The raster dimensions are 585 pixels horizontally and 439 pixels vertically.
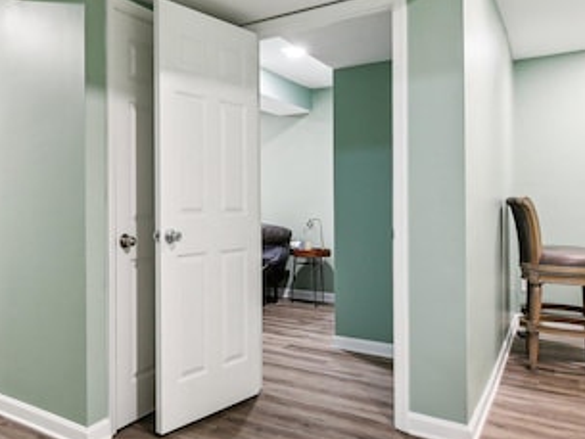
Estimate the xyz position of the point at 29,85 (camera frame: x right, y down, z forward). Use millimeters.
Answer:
(-1324, -681, 2450)

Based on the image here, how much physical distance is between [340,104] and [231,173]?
1.75 m

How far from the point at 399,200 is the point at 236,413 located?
139 centimetres

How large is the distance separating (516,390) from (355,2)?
2455mm

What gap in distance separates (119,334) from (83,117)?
41.6 inches

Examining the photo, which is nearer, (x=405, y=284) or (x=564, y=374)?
(x=405, y=284)

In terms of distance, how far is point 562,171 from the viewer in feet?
17.4

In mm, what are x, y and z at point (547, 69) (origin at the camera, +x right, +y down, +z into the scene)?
(2153, -1334, 5320)

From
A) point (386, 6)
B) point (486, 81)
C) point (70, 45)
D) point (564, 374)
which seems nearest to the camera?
point (70, 45)

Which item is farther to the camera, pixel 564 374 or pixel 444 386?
pixel 564 374

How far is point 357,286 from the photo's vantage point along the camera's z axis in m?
4.33

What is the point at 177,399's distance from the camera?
2.54 metres

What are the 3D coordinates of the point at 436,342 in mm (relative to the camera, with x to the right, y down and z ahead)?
(627, 568, 2718)

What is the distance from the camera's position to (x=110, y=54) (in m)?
2.38

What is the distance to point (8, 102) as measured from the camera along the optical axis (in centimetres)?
253

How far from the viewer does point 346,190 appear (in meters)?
4.40

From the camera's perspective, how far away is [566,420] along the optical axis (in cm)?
313

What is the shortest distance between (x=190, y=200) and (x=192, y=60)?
0.70 m

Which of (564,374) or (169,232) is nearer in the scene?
(169,232)

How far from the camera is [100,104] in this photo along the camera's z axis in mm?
2346

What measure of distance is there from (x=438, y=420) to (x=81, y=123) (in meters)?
2.15

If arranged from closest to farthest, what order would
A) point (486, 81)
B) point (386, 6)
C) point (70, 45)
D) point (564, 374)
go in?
point (70, 45), point (386, 6), point (486, 81), point (564, 374)

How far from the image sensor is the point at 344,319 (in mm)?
4374
